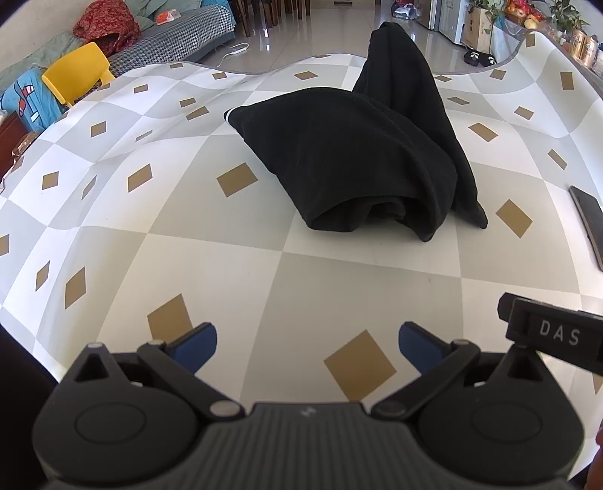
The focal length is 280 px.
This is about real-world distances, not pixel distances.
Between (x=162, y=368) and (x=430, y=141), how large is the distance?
22.2 cm

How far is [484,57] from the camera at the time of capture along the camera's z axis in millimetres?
1232

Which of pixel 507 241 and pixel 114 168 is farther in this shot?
pixel 114 168

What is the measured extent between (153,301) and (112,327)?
0.058 meters

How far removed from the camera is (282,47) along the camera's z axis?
1.482 meters

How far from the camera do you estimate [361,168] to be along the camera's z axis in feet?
0.604

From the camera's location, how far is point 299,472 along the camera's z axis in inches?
1.59

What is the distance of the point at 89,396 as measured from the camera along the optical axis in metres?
0.051

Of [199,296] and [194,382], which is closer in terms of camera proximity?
[194,382]

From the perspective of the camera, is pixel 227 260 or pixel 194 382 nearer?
pixel 194 382

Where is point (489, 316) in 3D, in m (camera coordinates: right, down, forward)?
(0.166, 0.052, 0.214)

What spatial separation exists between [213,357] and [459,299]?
221mm

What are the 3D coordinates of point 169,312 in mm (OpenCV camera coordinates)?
(-131, 50, 240)

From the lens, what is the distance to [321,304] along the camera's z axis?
0.775ft

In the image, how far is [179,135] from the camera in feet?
1.338

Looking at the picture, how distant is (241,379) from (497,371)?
0.614 feet

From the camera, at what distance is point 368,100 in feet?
0.586

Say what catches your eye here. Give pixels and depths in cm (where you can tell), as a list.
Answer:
- crumpled black garment [358,158]: 18.3 cm
- phone [590,222]
- checkered tablecloth [181,271]: 26.4 cm
- yellow chair [77,71]
- sofa [176,34]
